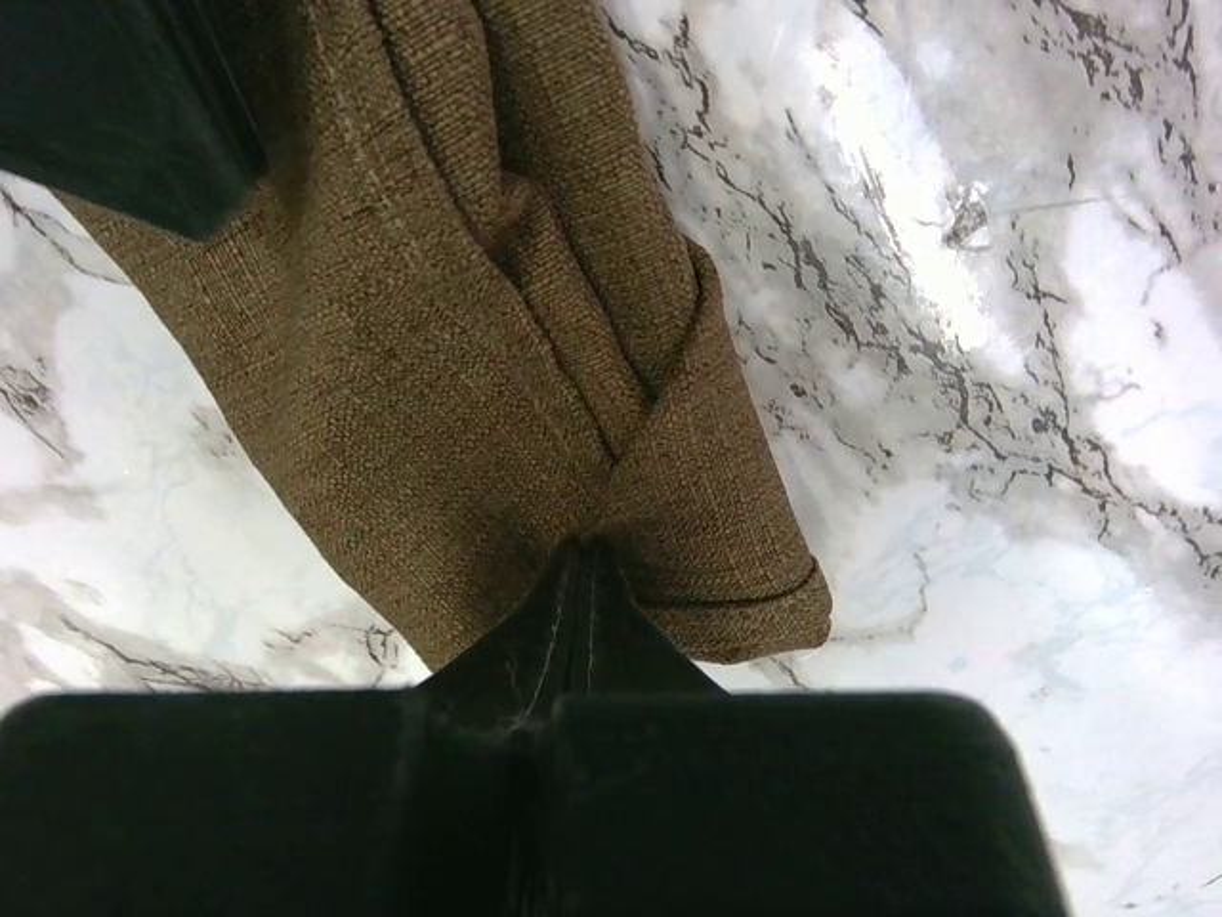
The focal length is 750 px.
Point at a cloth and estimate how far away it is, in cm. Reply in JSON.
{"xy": [451, 329], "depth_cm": 11.9}
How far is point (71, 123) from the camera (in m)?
0.08
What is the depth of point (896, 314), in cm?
12.8
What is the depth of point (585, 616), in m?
0.10
